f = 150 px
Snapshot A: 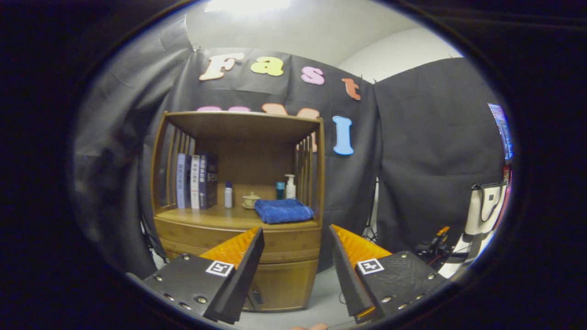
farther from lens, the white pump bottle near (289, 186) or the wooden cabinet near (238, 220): The white pump bottle.
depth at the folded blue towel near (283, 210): 44.4 cm.
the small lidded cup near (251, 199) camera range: 60.6 cm.
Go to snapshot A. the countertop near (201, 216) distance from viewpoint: 41.6 cm.
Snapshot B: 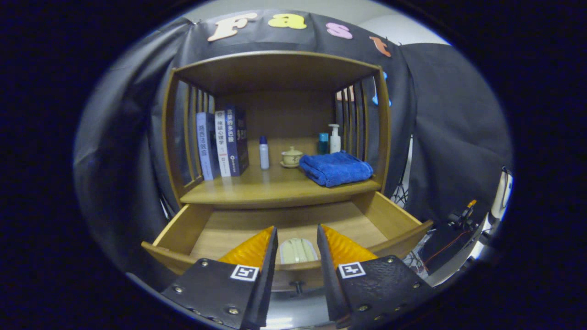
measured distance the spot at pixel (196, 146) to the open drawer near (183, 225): 27.4 cm.
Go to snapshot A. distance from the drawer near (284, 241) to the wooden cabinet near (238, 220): 17.1 cm.
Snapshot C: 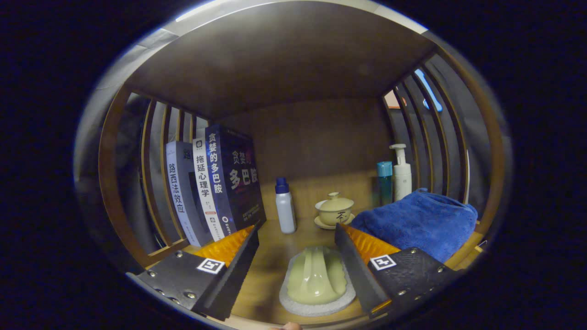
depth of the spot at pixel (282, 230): 29.5 cm.
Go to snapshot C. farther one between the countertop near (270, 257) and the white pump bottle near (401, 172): The white pump bottle.
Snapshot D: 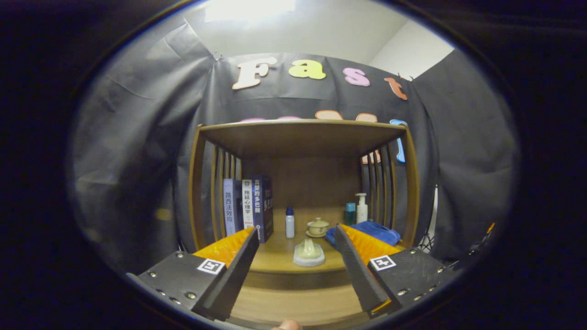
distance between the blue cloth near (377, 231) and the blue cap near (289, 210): 30.7 cm.
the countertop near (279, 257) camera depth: 35.0 cm.
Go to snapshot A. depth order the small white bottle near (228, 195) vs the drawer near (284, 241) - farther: The small white bottle.
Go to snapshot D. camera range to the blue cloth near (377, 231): 36.5 cm.
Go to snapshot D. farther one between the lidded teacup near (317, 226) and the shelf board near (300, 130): The lidded teacup.
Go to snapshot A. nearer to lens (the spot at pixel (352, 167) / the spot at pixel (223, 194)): The spot at pixel (223, 194).
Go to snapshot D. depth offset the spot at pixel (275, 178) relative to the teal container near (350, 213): 9.6 cm.
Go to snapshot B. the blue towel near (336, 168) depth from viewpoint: 36.8 cm.
